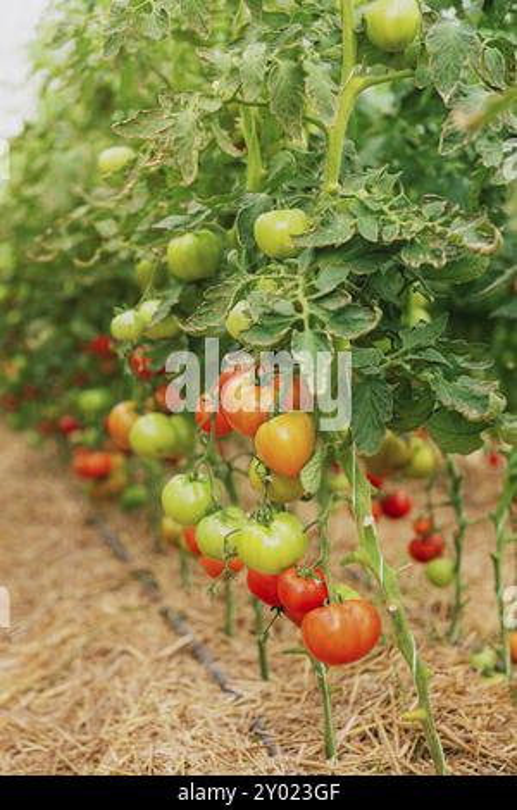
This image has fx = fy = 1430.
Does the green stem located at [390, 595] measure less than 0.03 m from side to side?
Yes
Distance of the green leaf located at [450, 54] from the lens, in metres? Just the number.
1.4
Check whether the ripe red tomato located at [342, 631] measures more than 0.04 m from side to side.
Yes
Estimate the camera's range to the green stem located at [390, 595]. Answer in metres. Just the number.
1.5
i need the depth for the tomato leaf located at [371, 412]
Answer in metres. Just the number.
1.4
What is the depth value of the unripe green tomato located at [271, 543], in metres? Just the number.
1.4
